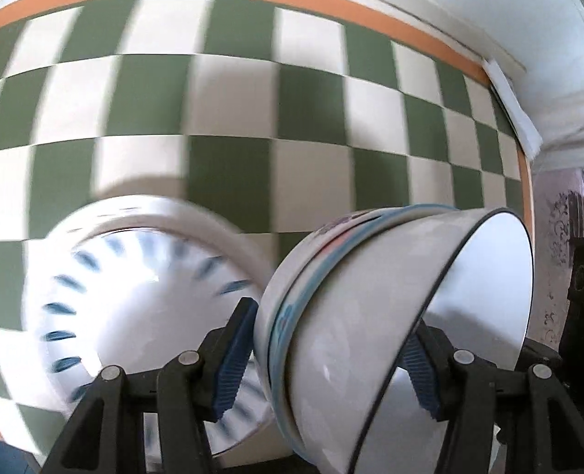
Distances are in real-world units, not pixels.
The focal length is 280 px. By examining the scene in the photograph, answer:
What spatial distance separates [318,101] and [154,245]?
0.18 meters

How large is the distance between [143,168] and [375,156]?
0.21m

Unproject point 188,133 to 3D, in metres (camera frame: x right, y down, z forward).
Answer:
(-0.083, -0.079, 0.202)

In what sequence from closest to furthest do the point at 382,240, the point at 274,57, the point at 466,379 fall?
the point at 466,379 < the point at 382,240 < the point at 274,57

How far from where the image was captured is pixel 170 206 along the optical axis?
162mm

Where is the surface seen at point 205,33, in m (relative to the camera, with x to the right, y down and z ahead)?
(-0.085, -0.182, 0.200)

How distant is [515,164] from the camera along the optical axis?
36.5 cm

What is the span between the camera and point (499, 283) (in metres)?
0.11

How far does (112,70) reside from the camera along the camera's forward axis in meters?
0.17

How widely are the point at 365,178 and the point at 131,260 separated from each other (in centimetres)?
20.9

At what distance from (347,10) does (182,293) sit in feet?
1.11

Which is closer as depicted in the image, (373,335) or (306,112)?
(373,335)

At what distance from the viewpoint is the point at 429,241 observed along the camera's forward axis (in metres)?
0.07

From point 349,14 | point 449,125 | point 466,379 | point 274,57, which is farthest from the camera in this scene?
point 449,125

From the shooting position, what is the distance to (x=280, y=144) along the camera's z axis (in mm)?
227

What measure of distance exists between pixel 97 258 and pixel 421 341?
0.18 m

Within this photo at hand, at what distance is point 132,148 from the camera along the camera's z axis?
0.19 m

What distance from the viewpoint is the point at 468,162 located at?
12.33 inches

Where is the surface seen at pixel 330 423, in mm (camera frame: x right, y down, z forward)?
(9, 48, 61)

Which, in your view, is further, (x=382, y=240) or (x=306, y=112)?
(x=306, y=112)

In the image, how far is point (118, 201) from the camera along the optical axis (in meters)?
0.15

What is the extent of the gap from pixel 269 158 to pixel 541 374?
222mm

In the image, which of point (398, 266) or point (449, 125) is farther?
point (449, 125)
